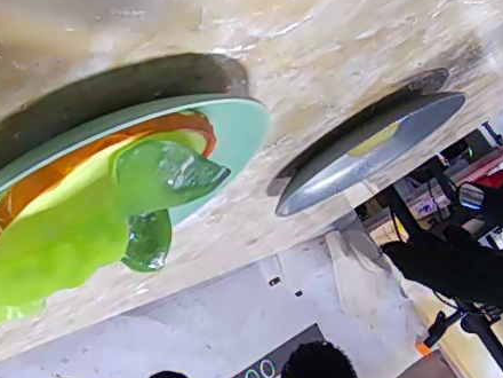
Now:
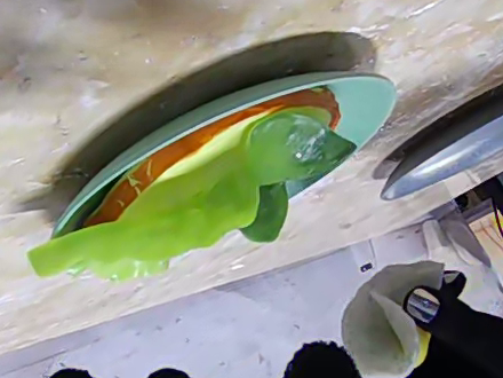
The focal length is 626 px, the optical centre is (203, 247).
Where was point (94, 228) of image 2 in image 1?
out of view
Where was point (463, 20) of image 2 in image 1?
[331, 38]
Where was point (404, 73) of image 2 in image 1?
[280, 93]
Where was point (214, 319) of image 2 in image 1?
[122, 346]
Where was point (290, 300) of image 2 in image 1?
[201, 320]
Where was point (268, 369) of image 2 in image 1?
out of view
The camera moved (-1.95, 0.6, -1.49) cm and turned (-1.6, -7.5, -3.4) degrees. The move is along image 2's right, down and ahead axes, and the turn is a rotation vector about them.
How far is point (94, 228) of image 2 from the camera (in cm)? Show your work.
Match in image 1: out of view, so can't triangulate
Depth ≈ 28.3 cm
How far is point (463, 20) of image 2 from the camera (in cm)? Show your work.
Match in image 1: (331, 38)
Lens distortion: small
With the camera's turn undone = (331, 38) rotated by (1.6, 7.5, 3.4) degrees = (434, 21)
Parallax in x = 434 − 463 = -29 px
Pixels from centre = 434 − 203 = 231 px
Depth = (focal length × move right − pixels from centre × move ahead) / parallax = (626 × (-1.95) − 231 × (-1.49)) / (-29) = (-1220.7 − (-344.19)) / (-29) = -876.51 / (-29) = 30.2 cm
